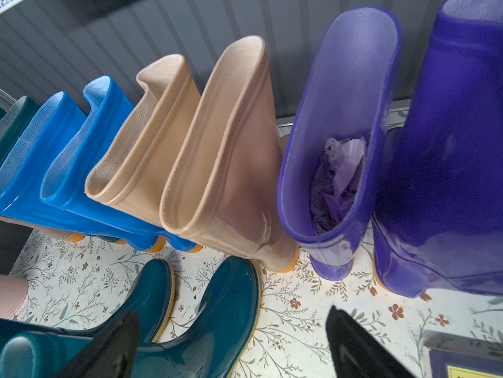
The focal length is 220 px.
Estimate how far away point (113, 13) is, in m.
0.395
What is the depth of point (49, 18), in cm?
42.1
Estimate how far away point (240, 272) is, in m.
0.343
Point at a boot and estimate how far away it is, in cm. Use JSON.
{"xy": [127, 177], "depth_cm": 18.6}
